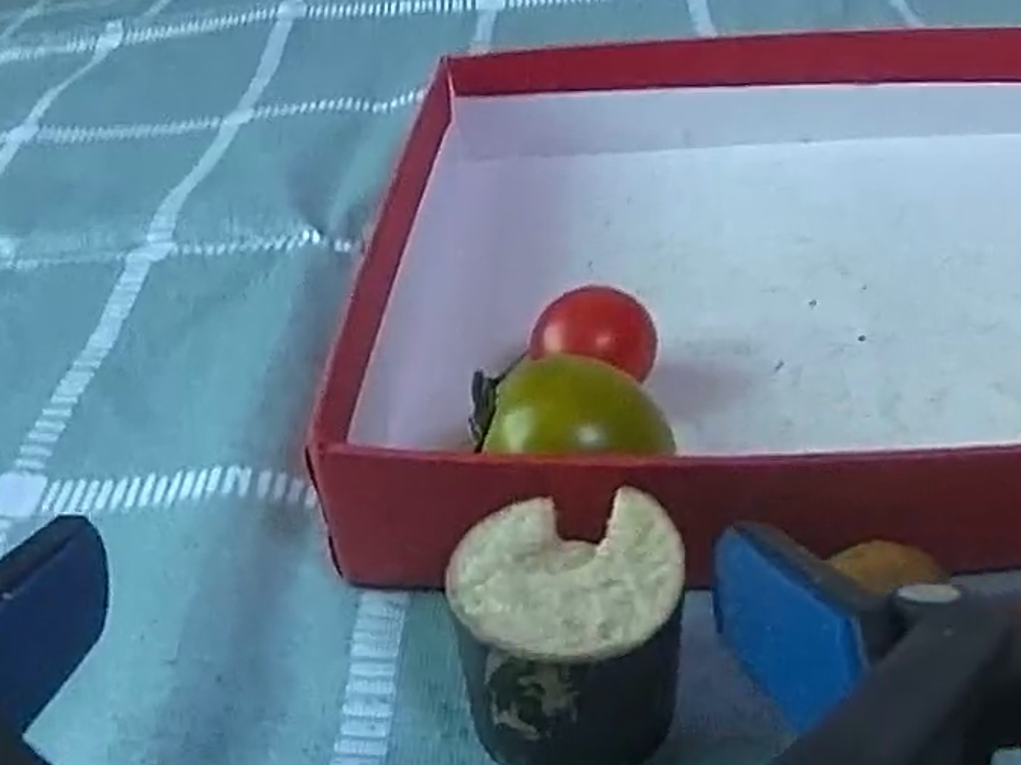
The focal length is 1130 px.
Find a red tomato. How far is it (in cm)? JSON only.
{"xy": [597, 321], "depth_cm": 22.9}
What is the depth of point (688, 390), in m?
0.237
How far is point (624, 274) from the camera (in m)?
0.282
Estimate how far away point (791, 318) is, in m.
0.254
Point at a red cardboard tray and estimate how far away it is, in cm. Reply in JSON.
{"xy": [917, 267], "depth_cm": 26.4}
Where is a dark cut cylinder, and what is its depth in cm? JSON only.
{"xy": [564, 726], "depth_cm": 15.1}
